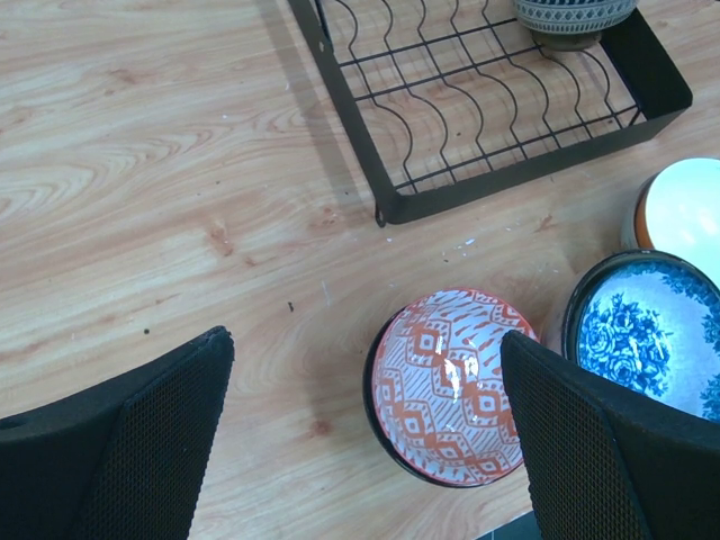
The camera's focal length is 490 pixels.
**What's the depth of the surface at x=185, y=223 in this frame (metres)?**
Looks like 0.400 m.

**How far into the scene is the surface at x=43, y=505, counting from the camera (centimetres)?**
The depth is 6.4 cm.

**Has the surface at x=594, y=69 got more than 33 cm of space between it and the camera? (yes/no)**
yes

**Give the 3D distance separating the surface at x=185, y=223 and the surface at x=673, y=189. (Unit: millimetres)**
That's roughly 395 mm.

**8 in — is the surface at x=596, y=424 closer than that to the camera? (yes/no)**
yes

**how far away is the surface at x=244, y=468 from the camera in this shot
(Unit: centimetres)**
The camera is 34.8 cm from the surface at x=244, y=468.

